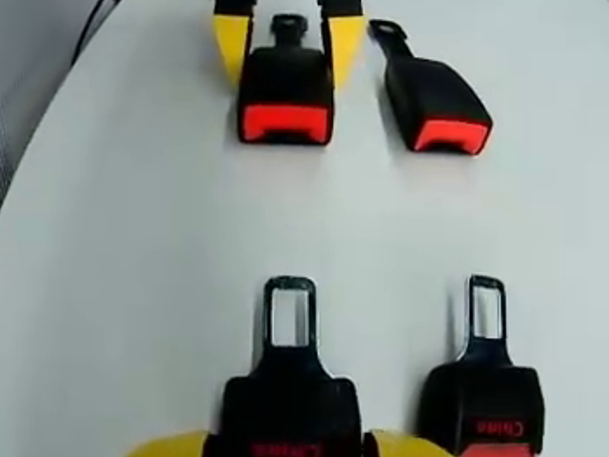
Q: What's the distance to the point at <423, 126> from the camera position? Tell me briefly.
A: The point at <423, 126> appears at a camera distance of 0.190 m.
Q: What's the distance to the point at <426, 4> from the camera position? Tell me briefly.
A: The point at <426, 4> appears at a camera distance of 0.343 m.
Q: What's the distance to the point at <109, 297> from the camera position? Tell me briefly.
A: The point at <109, 297> appears at a camera distance of 0.150 m.
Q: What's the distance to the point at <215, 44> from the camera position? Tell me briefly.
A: The point at <215, 44> appears at a camera distance of 0.259 m.
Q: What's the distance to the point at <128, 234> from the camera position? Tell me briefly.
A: The point at <128, 234> appears at a camera distance of 0.168 m.
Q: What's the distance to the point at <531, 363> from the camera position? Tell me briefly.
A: The point at <531, 363> appears at a camera distance of 0.151 m.
